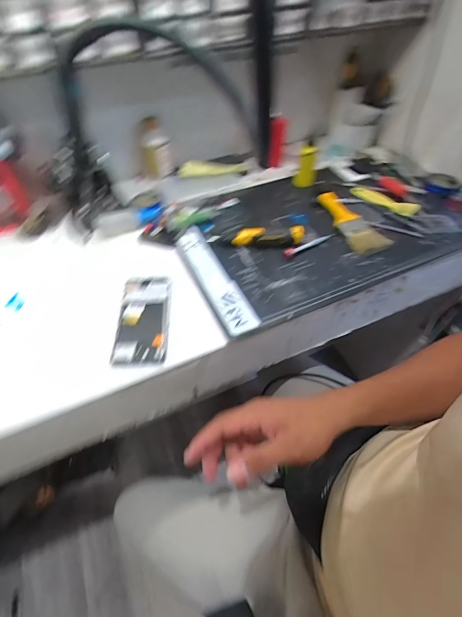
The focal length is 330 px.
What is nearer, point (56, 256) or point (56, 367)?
point (56, 367)

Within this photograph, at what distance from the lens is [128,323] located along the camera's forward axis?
18.86 inches

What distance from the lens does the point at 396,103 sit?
28.10 inches

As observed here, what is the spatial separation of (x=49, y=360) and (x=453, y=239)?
0.677 meters

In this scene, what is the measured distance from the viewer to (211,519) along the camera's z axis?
0.534m

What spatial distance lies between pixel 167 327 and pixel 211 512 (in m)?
0.321

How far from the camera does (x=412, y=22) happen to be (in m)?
0.599

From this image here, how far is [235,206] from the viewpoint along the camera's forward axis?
0.645m

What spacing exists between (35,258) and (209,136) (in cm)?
44.7

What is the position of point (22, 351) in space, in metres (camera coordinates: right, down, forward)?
(-0.285, 0.059, 0.453)

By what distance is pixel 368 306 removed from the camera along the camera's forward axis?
0.558 meters

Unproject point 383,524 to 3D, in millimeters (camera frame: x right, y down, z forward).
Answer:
(139, 196, 302)

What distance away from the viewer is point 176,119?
2.403ft

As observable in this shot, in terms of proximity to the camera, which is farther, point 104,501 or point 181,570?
point 104,501

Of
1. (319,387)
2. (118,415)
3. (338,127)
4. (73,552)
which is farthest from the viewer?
(73,552)

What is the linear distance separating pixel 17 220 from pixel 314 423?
608 mm

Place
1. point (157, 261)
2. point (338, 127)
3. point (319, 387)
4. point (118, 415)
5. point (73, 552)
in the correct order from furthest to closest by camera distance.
point (73, 552)
point (338, 127)
point (319, 387)
point (157, 261)
point (118, 415)

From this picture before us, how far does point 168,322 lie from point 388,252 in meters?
0.380

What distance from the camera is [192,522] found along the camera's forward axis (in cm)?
53.0

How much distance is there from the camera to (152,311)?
1.630 ft

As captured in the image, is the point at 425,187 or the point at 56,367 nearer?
the point at 56,367

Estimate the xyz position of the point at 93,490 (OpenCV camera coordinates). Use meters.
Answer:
(-0.404, 0.533, 0.973)

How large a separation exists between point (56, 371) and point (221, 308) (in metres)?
0.238
